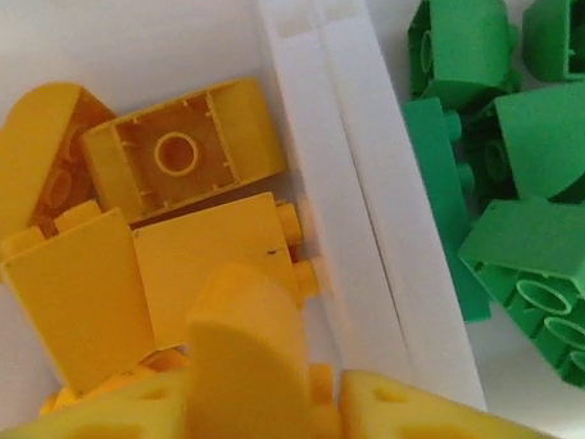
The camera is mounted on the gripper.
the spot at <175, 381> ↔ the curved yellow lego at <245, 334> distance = 0.017 meters.
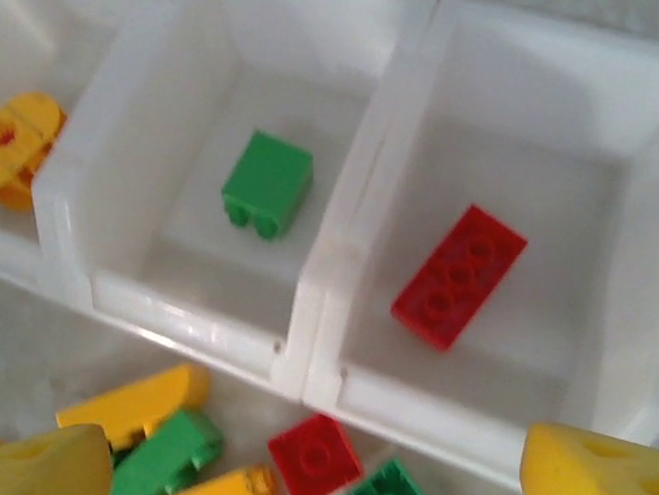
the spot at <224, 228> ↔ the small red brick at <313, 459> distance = 0.127 meters.
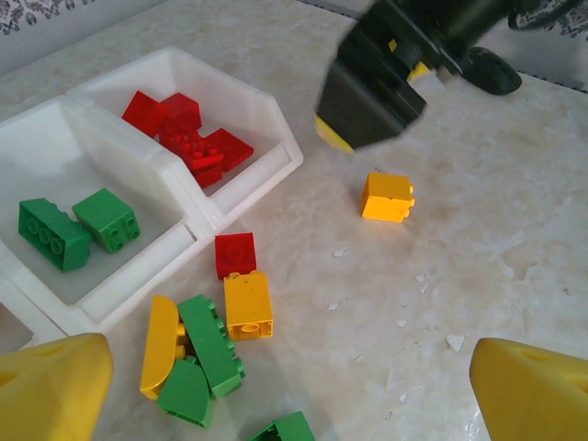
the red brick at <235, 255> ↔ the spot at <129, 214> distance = 0.095 meters.
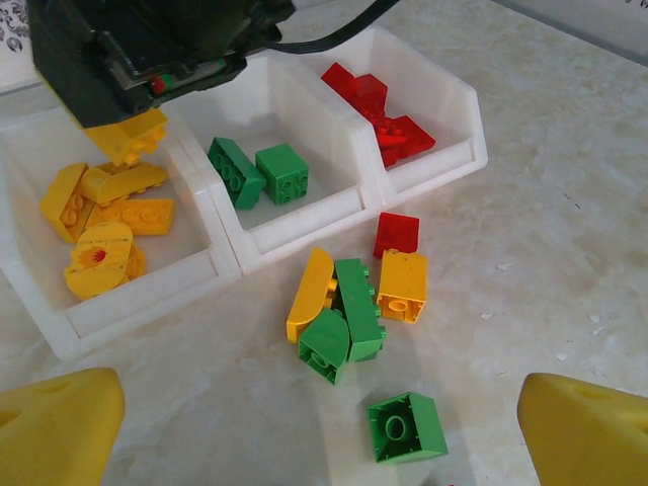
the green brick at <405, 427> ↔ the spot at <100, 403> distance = 0.179 meters.
